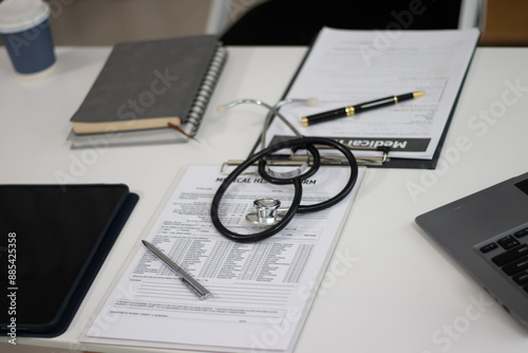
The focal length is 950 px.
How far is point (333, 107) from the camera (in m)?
1.149
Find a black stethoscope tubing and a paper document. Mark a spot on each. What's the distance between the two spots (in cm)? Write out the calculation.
Black stethoscope tubing: pixel (285, 181), depth ≈ 102.9 cm
Paper document: pixel (382, 77), depth ≈ 119.0 cm
Difference across the image ≈ 18.0 cm
Depth difference = 119.0 − 102.9 = 16.1 cm
Straight-line distance = √(difference across the image² + depth difference²) = √(18.0² + 16.1²) = 24.1 cm
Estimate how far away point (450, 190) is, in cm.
99.6
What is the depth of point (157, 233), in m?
1.017
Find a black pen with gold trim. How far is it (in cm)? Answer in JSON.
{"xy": [357, 108], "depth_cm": 112.5}
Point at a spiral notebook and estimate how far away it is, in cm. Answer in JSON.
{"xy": [149, 92], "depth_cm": 120.6}
